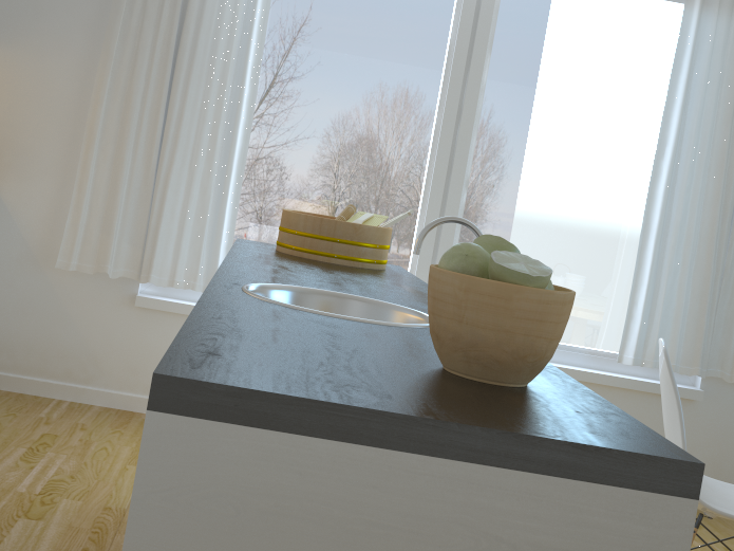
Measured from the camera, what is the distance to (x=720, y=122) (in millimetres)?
4477

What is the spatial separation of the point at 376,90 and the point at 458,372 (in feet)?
10.9

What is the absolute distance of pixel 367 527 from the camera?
3.36 feet

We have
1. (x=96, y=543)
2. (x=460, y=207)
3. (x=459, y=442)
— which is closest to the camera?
(x=459, y=442)

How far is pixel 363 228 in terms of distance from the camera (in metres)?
2.98

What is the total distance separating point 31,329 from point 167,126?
115cm

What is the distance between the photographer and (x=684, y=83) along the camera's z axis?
4.45 m

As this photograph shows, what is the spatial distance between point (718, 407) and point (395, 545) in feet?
13.2

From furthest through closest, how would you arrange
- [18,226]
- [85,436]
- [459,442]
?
[18,226] > [85,436] > [459,442]

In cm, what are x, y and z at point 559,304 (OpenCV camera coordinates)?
(26, 4, 127)

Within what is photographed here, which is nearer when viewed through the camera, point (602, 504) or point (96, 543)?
point (602, 504)

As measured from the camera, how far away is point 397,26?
4448 mm

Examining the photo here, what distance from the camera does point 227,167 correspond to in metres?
4.26

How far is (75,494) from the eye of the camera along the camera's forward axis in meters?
3.23

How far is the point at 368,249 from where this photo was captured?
3007mm

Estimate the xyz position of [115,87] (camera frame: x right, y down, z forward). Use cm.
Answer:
(-116, -86, 419)

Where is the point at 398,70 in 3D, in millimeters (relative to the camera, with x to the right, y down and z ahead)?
(155, -990, 4471)

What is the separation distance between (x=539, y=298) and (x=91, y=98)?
3.40 meters

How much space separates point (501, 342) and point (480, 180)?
3.37 m

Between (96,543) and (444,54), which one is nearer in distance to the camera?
(96,543)

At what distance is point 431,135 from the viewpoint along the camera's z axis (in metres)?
4.52

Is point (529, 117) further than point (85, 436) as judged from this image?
Yes

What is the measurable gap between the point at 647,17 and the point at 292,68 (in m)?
1.76
